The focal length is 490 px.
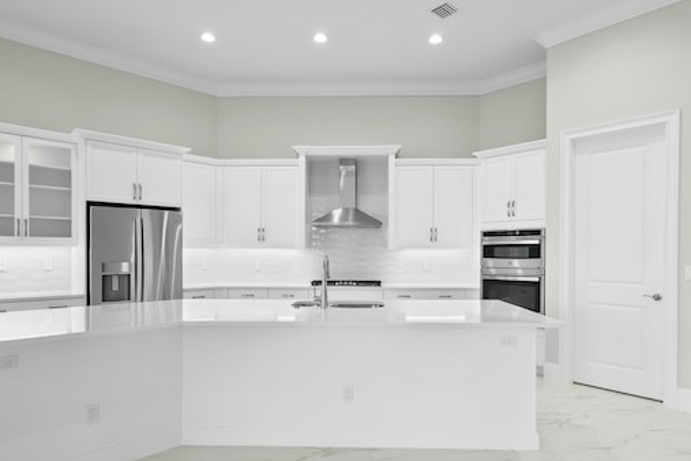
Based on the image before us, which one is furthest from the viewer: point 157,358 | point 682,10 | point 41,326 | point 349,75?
point 349,75

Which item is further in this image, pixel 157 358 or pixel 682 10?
pixel 682 10

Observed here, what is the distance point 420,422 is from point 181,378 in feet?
5.18

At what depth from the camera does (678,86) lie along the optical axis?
4041mm

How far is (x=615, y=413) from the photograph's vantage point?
3.80 meters

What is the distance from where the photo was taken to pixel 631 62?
4.33 metres

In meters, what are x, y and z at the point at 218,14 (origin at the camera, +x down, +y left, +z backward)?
(-2.01, 1.18, -4.66)

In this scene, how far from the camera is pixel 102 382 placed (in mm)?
2812

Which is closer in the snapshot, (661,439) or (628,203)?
(661,439)

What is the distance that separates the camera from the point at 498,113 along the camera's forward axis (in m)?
6.15

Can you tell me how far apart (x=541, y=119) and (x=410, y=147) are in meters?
1.61

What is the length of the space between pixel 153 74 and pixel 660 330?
5.98 meters

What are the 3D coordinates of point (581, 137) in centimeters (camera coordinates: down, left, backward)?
(-88, -223, -466)

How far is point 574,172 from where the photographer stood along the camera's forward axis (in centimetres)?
476

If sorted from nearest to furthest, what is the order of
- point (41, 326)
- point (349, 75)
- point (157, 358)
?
point (41, 326), point (157, 358), point (349, 75)

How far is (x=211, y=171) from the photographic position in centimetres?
611

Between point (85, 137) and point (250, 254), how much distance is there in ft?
7.91

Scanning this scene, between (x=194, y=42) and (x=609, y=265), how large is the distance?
473 centimetres

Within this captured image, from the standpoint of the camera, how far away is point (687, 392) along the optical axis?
386cm

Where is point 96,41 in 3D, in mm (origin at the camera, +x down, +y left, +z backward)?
(-1980, 2625, -5259)

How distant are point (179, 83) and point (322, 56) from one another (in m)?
1.92

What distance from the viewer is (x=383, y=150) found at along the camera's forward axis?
6.03m
